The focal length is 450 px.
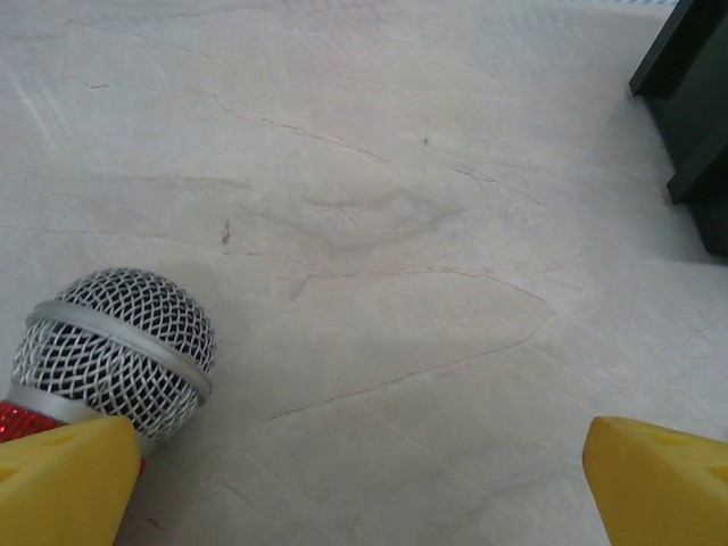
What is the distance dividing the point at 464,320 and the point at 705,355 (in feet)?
0.304

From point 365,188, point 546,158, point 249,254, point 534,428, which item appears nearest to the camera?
point 534,428

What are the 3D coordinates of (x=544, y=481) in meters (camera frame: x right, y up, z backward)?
(0.059, -0.065, -0.139)

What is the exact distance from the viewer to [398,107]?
0.251 m

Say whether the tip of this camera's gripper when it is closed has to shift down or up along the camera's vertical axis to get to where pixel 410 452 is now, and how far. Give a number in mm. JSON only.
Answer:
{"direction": "down", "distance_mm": 22}

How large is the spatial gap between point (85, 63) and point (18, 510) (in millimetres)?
276

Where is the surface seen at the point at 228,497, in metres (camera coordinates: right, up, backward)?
(-0.039, -0.066, -0.132)

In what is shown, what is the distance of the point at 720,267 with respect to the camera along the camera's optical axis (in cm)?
19.4

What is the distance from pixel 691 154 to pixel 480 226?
0.115 metres

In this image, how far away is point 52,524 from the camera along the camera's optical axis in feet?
0.227

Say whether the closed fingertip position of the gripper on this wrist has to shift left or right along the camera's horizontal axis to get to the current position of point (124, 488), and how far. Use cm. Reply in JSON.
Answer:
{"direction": "left", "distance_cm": 4.8}

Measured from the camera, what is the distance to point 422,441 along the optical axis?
145 millimetres

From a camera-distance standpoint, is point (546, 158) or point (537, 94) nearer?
point (546, 158)

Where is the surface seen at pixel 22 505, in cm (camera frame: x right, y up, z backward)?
(-4.8, -3.3, -6.3)

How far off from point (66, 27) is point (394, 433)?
31.8cm

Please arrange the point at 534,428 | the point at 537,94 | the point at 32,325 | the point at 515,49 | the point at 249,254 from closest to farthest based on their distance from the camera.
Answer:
1. the point at 32,325
2. the point at 534,428
3. the point at 249,254
4. the point at 537,94
5. the point at 515,49

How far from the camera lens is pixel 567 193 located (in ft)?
0.711

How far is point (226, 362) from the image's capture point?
157mm

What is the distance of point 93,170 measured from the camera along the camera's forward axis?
0.209m

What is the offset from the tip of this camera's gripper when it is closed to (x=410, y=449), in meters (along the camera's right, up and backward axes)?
(0.016, -0.021, -0.050)

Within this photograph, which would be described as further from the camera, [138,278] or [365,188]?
[365,188]

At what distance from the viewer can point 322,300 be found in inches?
6.85

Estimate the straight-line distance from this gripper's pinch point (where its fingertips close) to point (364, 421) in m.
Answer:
0.056

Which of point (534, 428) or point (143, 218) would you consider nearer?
point (534, 428)

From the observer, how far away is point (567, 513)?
0.134m

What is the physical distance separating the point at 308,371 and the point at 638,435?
103 mm

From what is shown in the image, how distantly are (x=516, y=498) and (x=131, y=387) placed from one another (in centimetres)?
11.5
